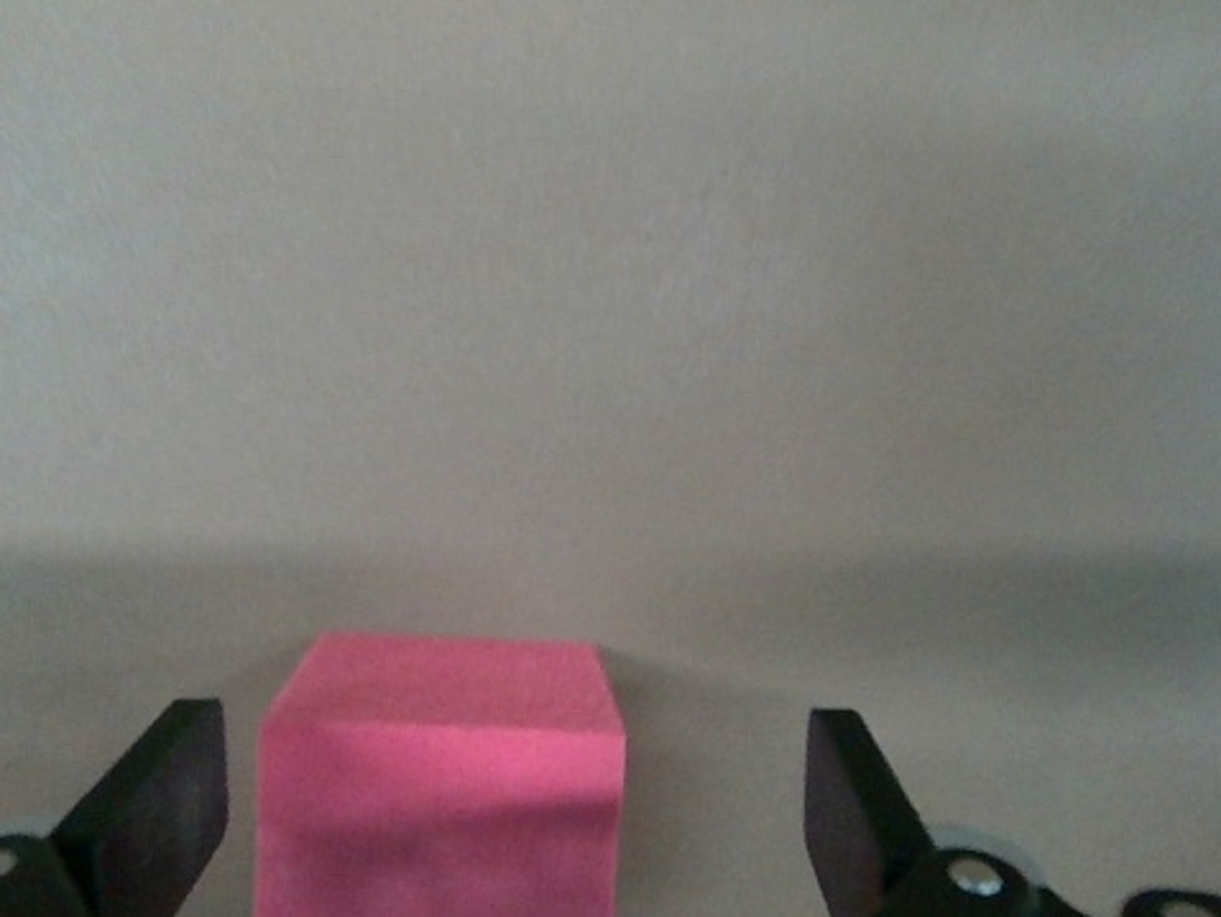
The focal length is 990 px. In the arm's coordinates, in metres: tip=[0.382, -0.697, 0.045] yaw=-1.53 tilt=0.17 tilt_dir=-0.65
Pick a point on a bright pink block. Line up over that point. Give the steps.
Bright pink block: pixel (438, 770)
Going straight down, the gripper lands at: (518, 757)
Gap right in the image: about -0.012 m
Gap up in the image: about 0.001 m
Image right, in the arm's axes = (cos(yaw), sin(yaw)) = (cos(-1.53), sin(-1.53)) = (0.041, -0.999)
Image up, in the arm's axes = (-sin(yaw), cos(yaw)) = (0.999, 0.041)
Move = gap right * image right + gap up * image up = -0.012 * (0.041, -0.999) + 0.001 * (0.999, 0.041) = (0.001, 0.012) m
Goal = tip + move = (0.382, -0.697) + (0.001, 0.012) = (0.383, -0.685) m
Length of the move = sqrt(0.001^2 + 0.012^2) = 0.012 m
Lined up already (within 0.02 m)? 0.012 < 0.02, so yes
